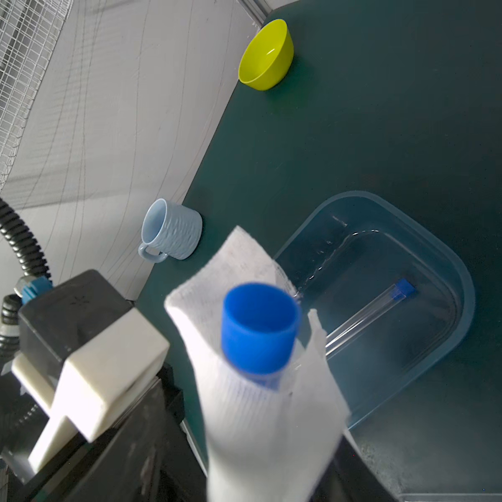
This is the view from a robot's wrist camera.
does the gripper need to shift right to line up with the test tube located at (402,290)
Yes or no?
yes
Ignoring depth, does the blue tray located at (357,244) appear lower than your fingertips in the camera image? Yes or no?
no
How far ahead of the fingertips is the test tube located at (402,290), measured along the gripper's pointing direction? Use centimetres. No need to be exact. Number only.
17
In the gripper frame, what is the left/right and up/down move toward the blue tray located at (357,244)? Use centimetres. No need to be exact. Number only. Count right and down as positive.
15, 6
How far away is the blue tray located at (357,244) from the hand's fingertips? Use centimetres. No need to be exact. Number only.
28
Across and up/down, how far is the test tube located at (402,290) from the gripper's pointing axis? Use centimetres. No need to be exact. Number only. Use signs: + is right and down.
17, 7
